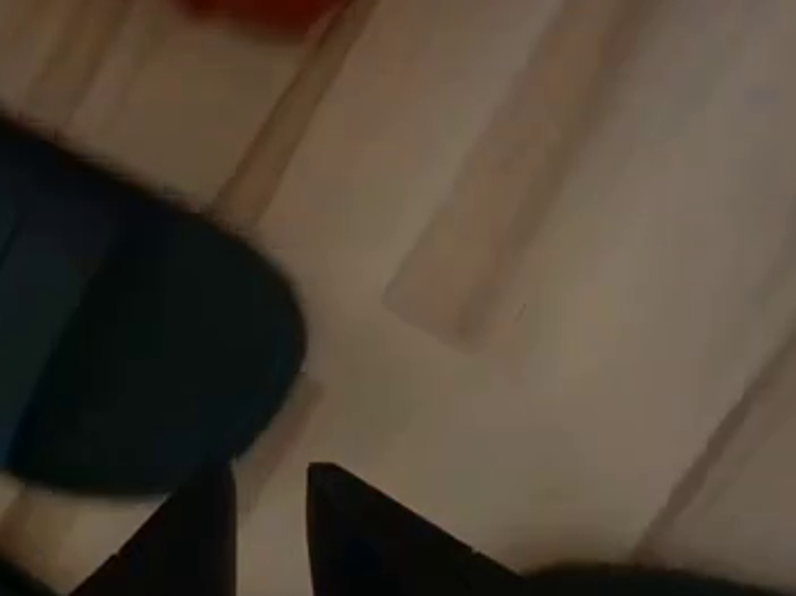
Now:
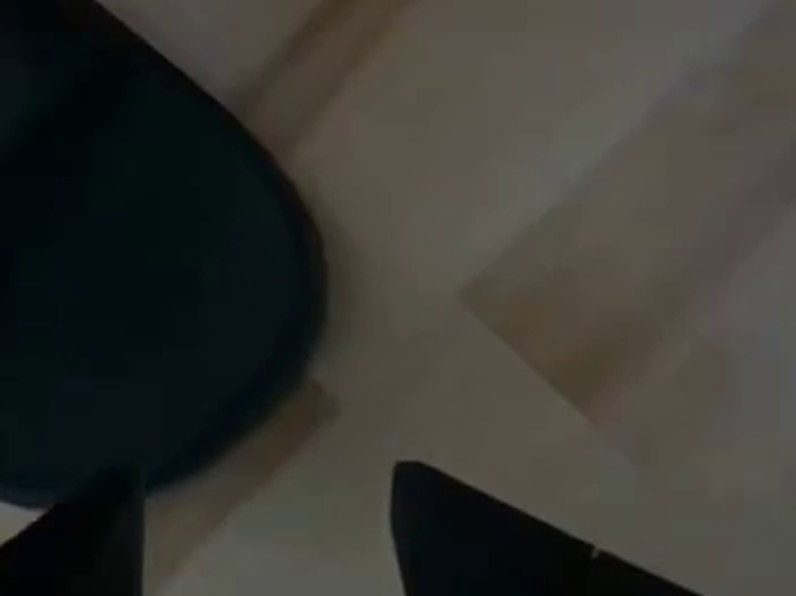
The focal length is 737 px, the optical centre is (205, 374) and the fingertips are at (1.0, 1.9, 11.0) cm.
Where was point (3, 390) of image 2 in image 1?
[98, 430]
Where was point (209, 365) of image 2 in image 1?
[235, 380]
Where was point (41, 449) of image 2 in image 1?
[134, 463]
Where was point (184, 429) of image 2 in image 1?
[229, 426]
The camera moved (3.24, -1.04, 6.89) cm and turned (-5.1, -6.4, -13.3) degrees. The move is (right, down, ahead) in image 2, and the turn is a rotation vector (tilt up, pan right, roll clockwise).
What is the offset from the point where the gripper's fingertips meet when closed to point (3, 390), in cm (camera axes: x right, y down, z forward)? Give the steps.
In image 1: (98, 430)
Lens distortion: small
With the camera's turn undone = (98, 430) rotated by (5.1, 6.4, 13.3) degrees = (178, 348)
Shift in x = 178 - 3 = 175 px
Pixels from centre = 178 - 205 = -27 px
Depth = (focal length * move right - pixels from centre * move ahead) / shift = (737 * 3.24 - (-27) * 6.89) / 175 = (2387.88 - (-186.03)) / 175 = 2573.91 / 175 = 14.7 cm
Right of the camera = (x - centre x) * depth / focal length = (3 - 205) * 14.7 / 737 = -4.0 cm
Down from the camera = (y - centre y) * depth / focal length = (390 - 374) * 14.7 / 737 = 0.3 cm
Offset = (right, down, depth) - fingertips = (-4.0, 0.3, 14.7) - (1.0, 1.9, 11.0) = (-5.0, -1.6, 3.7) cm
Between the fingers? no
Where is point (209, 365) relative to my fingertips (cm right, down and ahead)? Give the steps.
In image 1: (235, 380)
Lens distortion: small
With the camera's turn undone = (235, 380) rotated by (5.1, 6.4, 13.3) degrees = (323, 331)
Shift in x = 323 - 209 = 114 px
Pixels from centre = 323 - 205 = 118 px
Depth = (focal length * move right - pixels from centre * move ahead) / shift = (737 * 3.24 - 118 * 6.89) / 114 = (2387.88 - 813.02) / 114 = 1574.86 / 114 = 13.8 cm
Right of the camera = (x - centre x) * depth / focal length = (209 - 205) * 13.8 / 737 = 0.1 cm
Down from the camera = (y - centre y) * depth / focal length = (365 - 374) * 13.8 / 737 = -0.2 cm
Offset = (right, down, depth) - fingertips = (0.1, -0.2, 13.8) - (1.0, 1.9, 11.0) = (-0.9, -2.1, 2.8) cm
Between the fingers? no
